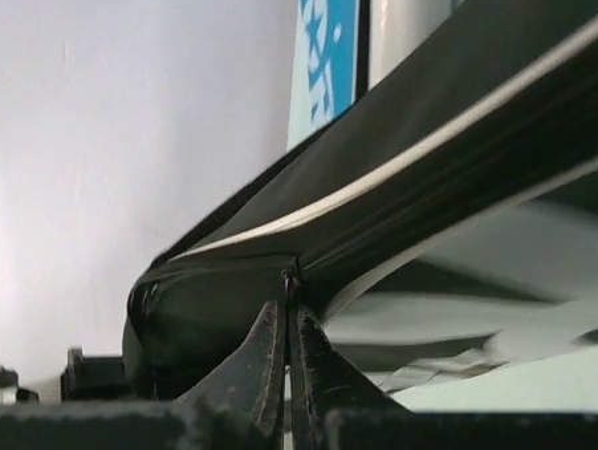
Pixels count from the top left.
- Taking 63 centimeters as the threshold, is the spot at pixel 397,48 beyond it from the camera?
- no
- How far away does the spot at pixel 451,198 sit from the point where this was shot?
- ~12 centimeters
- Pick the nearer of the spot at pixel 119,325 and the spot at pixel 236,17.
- the spot at pixel 236,17
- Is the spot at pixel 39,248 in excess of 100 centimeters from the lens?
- no
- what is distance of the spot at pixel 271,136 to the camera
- ~91 centimeters
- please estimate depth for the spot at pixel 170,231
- ~91 centimeters
